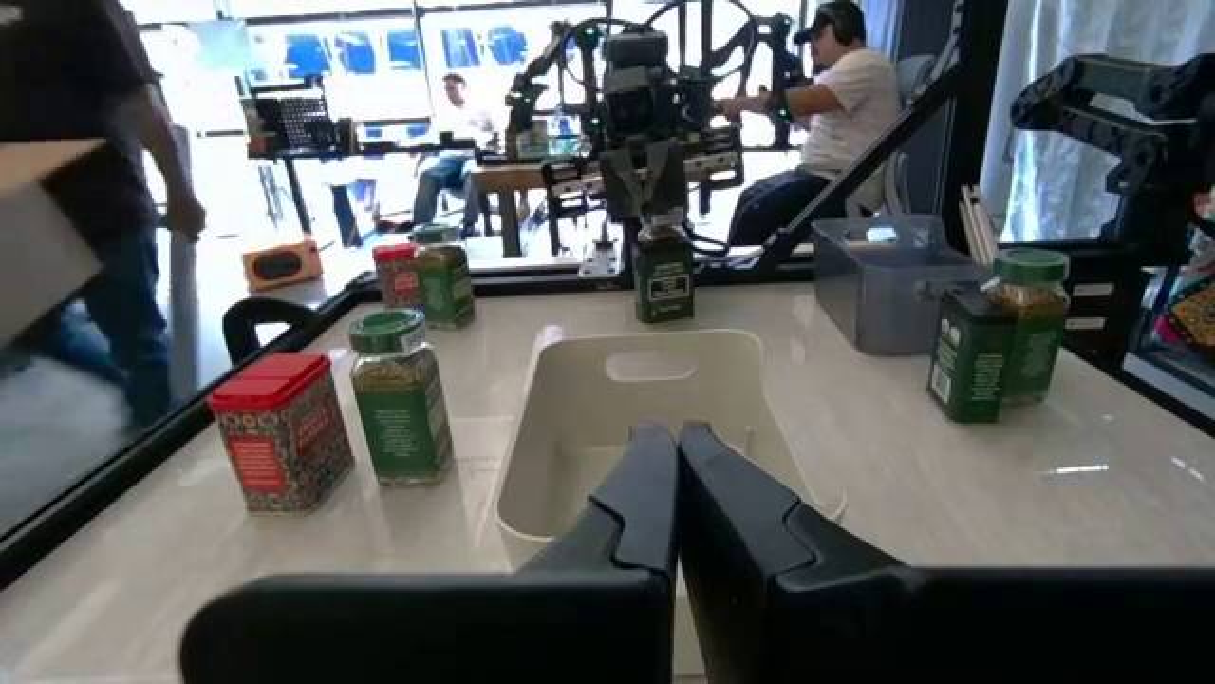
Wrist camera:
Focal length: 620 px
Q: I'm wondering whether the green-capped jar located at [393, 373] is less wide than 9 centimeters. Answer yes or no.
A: Yes
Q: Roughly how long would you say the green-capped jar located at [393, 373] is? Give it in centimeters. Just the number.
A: 11.6
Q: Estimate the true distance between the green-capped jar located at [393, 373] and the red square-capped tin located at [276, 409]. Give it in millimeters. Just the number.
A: 71
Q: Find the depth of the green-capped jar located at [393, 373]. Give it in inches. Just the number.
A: 14.7
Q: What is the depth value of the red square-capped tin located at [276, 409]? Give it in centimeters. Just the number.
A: 36.3
